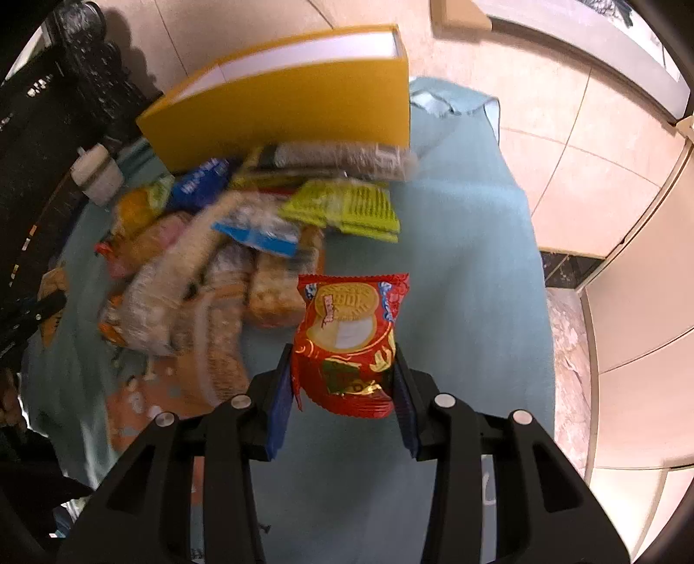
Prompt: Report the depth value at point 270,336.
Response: 18.7 centimetres

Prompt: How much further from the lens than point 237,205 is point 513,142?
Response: 21.4 centimetres

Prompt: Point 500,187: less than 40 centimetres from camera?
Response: yes

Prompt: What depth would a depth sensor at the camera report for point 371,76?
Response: 16.9 centimetres

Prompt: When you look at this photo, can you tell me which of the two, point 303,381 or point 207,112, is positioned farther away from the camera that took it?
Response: point 207,112

